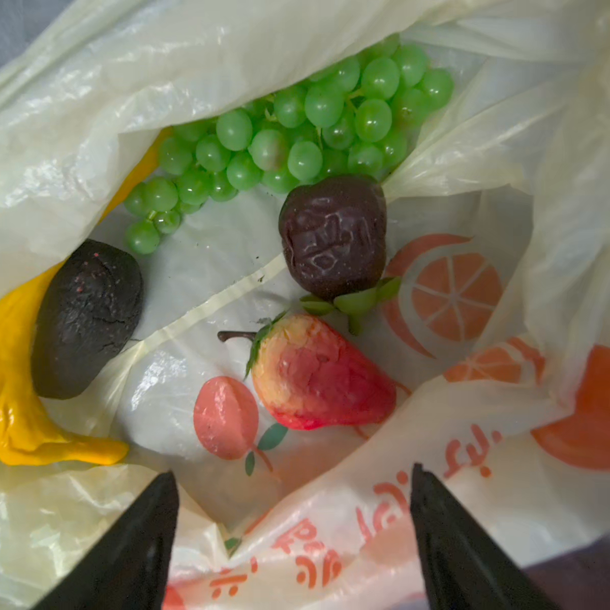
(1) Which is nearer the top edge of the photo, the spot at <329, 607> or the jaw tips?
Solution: The jaw tips
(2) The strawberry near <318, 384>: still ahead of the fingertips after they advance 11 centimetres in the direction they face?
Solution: nope
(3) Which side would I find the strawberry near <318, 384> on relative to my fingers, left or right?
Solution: Right!
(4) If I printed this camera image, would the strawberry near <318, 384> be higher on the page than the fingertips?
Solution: Yep
